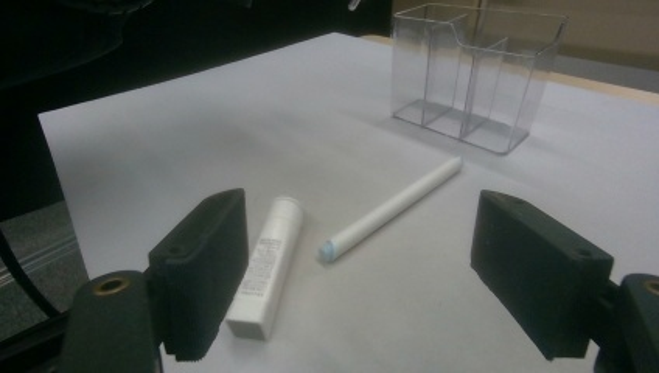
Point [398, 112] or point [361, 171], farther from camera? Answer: point [398, 112]
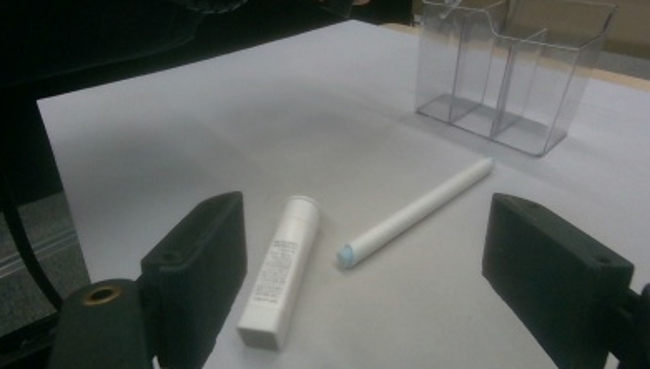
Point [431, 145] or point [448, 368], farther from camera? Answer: point [431, 145]
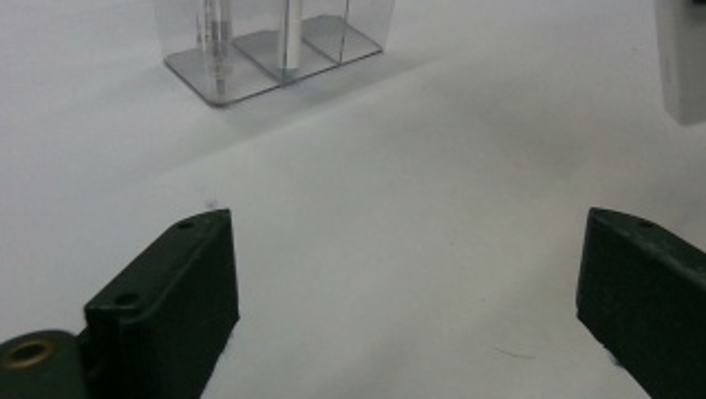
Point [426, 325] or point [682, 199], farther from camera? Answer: point [682, 199]
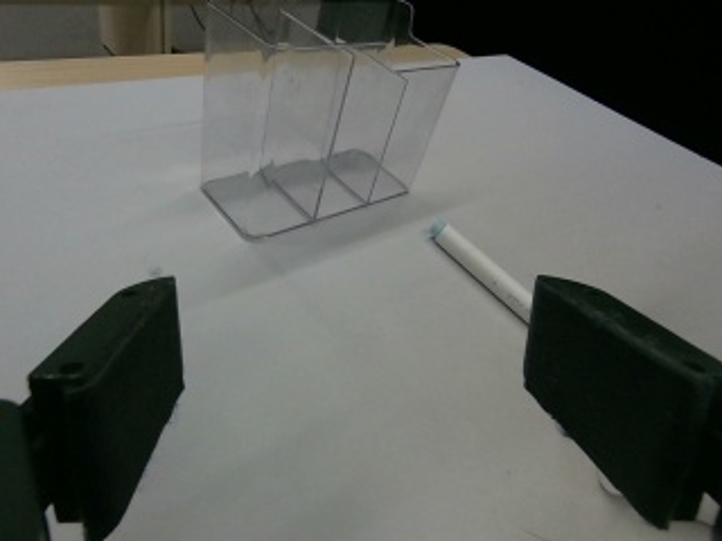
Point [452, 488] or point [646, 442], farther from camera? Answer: point [452, 488]
